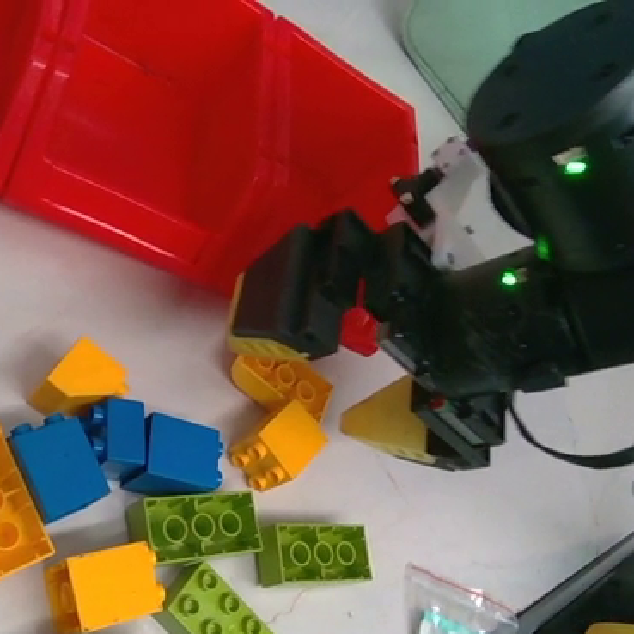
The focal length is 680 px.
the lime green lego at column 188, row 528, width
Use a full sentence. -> The lime green lego at column 188, row 528 is approximately 3.2 cm in width.
